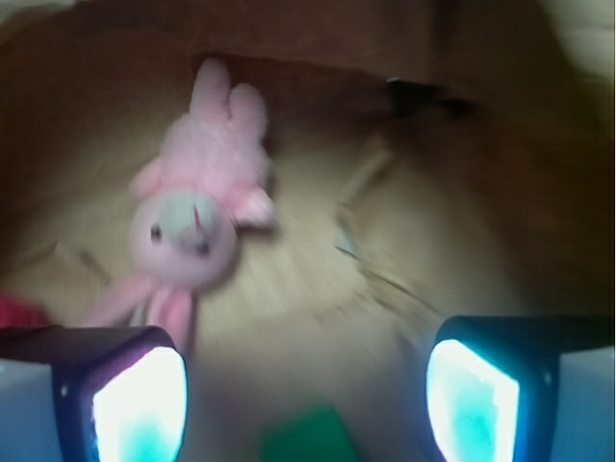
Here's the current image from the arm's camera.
Question: From where this photo was taken, how far away is the pink bunny at column 197, row 217 in inches?
Answer: 4.0

Question: is the camera less than 2.1 inches away from the point at column 259, row 259
Answer yes or no.
Answer: No.

Question: i need the depth for the point at column 416, row 149
Measure in inches.
Answer: 5.5

Question: If I drew a straight line from the pink bunny at column 197, row 217 to the point at column 416, row 149, how long would it be in inches?
Answer: 3.9

Question: How far off is the point at column 472, row 297 from whoever took this picture in inches?
Answer: 4.9

Question: Which object lies further away from the lens, the point at column 338, row 170 or the point at column 356, row 382?
Answer: point at column 338, row 170

Question: how far between the point at column 500, row 307 and the point at column 316, row 364
Measure in inches.
Answer: 3.1

